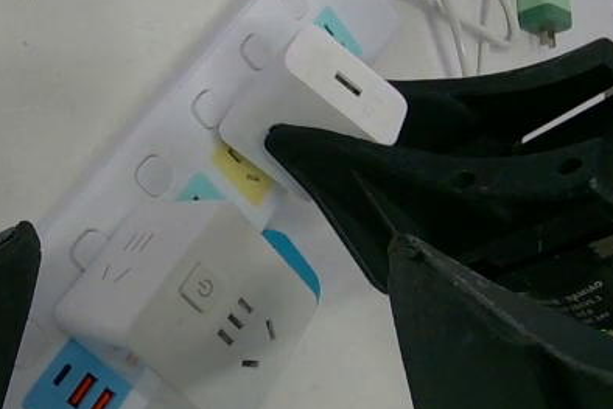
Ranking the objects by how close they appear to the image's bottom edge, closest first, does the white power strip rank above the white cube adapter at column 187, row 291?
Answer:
No.
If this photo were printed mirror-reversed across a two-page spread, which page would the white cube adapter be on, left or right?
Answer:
Right.
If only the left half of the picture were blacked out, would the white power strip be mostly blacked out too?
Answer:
Yes.
